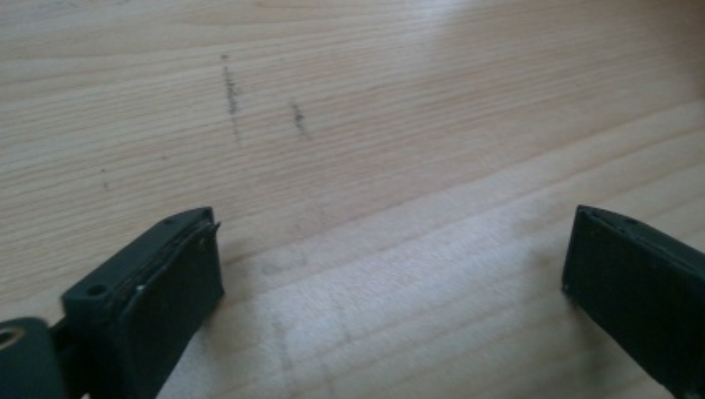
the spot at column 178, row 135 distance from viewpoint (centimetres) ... 12.2
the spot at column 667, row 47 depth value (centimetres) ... 13.7
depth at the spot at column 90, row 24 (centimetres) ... 14.5
